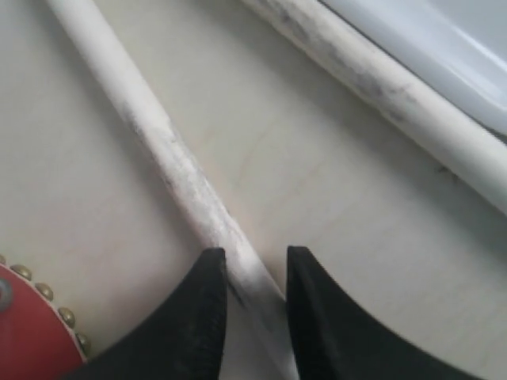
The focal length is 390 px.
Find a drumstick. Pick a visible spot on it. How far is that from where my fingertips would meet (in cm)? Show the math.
Where the fingertips would meet: at (257, 276), depth ≈ 12.0 cm
Drumstick: at (256, 290), depth ≈ 12.1 cm
Ahead = object depth - fingertip depth = 12.1 - 12.0 = 0.1 cm
Right of the fingertips ≈ 0.0 cm
Down from the fingertips ≈ 0.5 cm
Total distance = √(ahead² + right² + down²) = √(0.1² + 0.0² + 0.5²) = 0.5 cm
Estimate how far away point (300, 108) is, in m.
0.124
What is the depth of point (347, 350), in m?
0.066
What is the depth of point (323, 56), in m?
0.119
